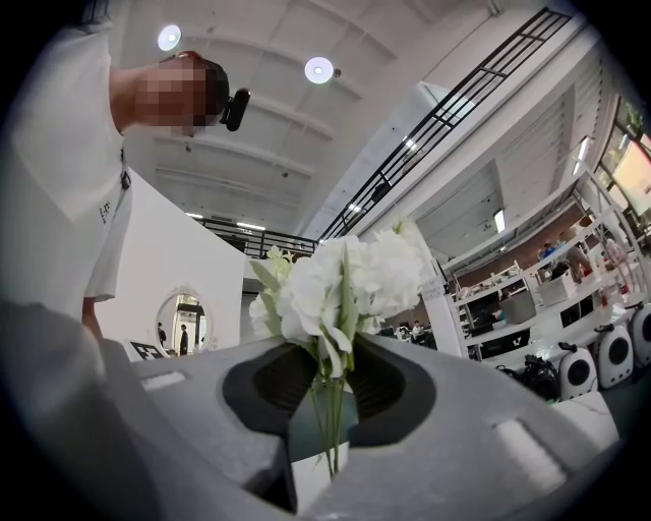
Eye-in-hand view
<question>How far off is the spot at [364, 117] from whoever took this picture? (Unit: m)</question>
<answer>3.17 m</answer>
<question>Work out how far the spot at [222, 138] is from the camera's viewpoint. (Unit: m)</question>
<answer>3.45 m</answer>
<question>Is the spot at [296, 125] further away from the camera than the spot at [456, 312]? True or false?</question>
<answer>true</answer>
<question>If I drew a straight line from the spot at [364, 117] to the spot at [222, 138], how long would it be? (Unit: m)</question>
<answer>4.19 m</answer>
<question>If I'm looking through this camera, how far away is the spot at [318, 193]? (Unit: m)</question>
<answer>4.89 m</answer>
